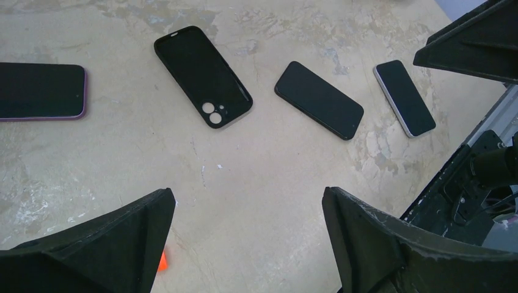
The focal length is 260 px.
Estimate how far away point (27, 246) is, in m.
0.07
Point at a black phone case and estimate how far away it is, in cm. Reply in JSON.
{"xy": [236, 108], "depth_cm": 37.2}
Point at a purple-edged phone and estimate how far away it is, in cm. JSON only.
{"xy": [42, 88], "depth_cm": 30.4}
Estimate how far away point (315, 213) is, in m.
0.37
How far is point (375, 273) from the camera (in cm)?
8.6
